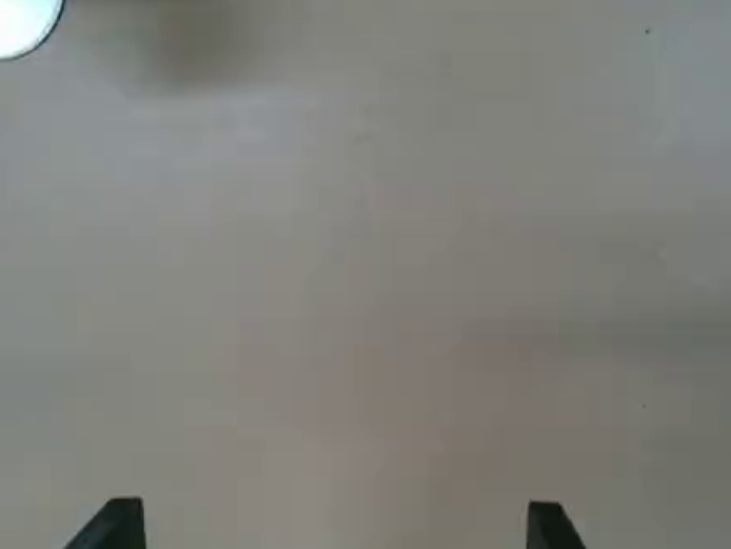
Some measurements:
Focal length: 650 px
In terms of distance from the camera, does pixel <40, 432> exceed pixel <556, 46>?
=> yes
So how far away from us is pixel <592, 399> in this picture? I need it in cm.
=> It's about 61.1 cm away.
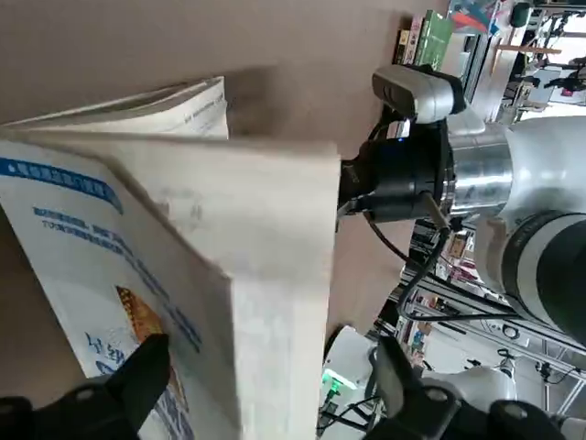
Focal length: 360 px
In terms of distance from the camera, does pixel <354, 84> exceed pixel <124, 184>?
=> yes
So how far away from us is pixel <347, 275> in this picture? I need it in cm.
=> It's about 76.6 cm away.
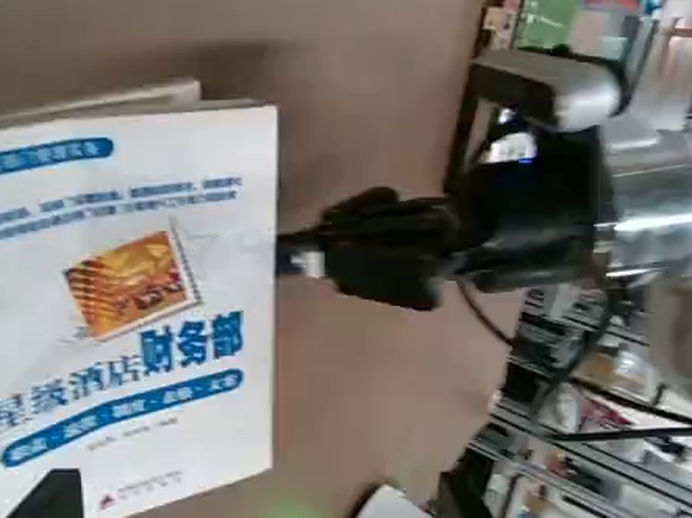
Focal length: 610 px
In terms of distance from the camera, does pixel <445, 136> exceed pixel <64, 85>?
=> yes
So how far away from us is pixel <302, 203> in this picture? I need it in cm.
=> It's about 46.5 cm away.
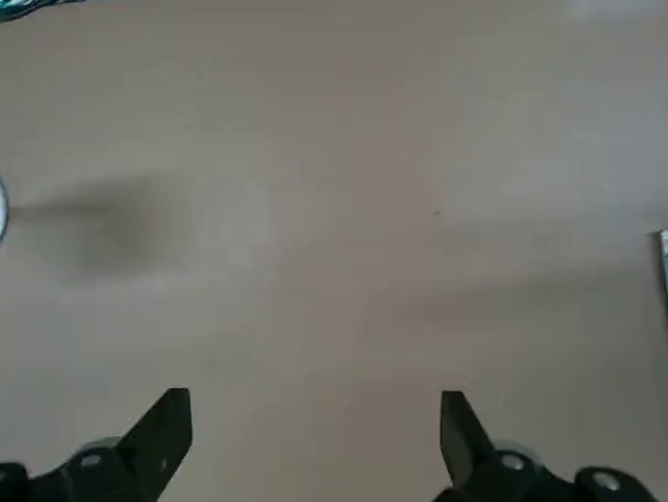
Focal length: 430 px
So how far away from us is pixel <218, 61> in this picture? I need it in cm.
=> It's about 48.8 cm away.
